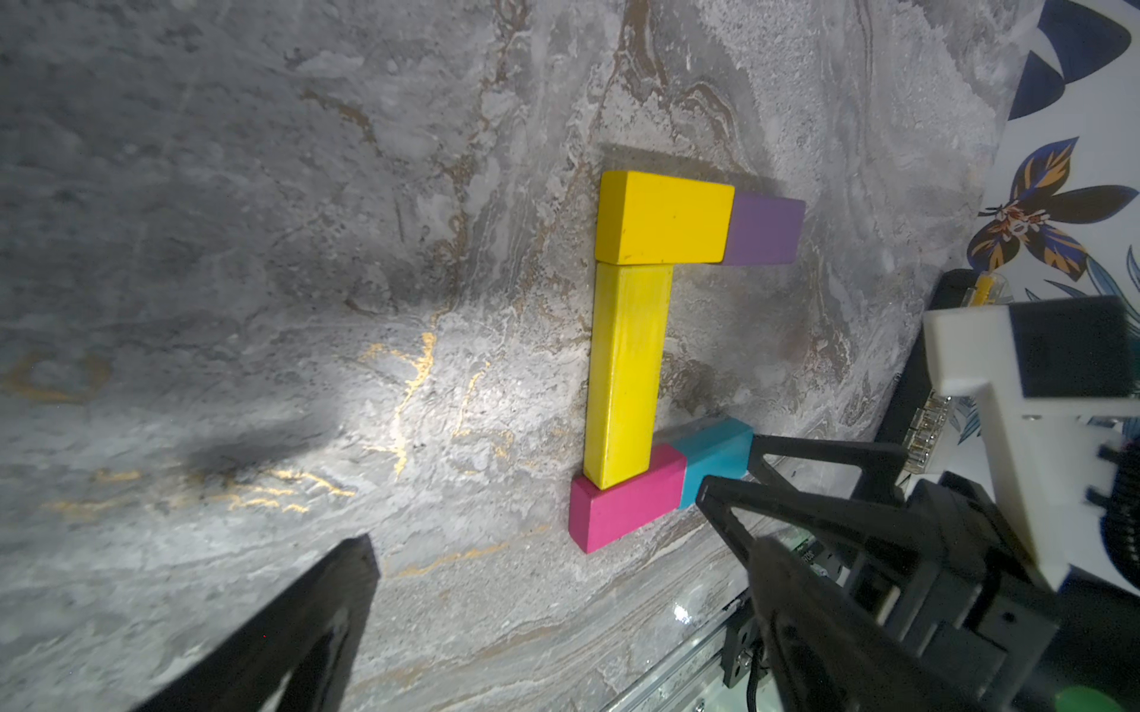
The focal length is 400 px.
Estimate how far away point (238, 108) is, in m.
0.088
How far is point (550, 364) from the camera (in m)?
0.154
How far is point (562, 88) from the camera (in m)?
0.128
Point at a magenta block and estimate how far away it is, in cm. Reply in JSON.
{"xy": [611, 512], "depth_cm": 17.6}
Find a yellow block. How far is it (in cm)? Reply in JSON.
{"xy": [662, 218], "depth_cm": 14.7}
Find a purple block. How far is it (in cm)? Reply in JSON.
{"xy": [766, 223], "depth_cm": 18.3}
